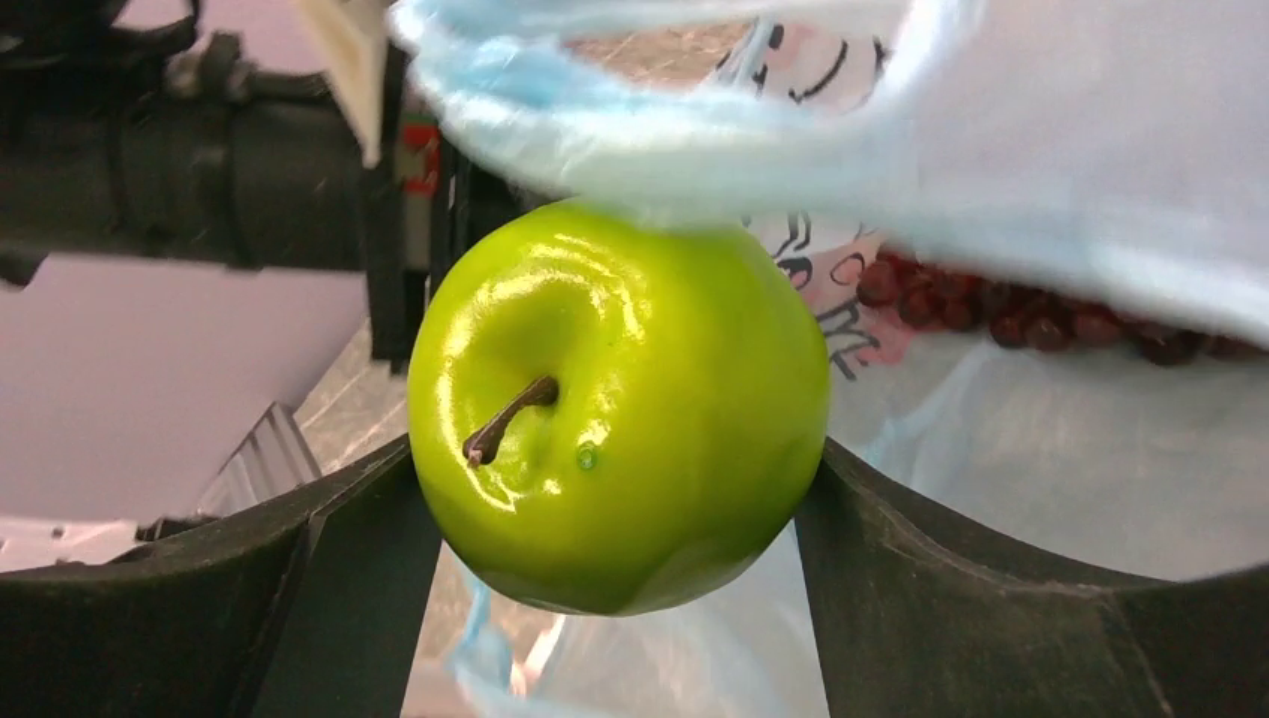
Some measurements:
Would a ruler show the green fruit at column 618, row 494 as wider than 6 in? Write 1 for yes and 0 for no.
0
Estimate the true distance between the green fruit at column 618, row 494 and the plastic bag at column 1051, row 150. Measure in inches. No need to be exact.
about 6 in
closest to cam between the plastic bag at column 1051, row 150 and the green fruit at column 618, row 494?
the green fruit
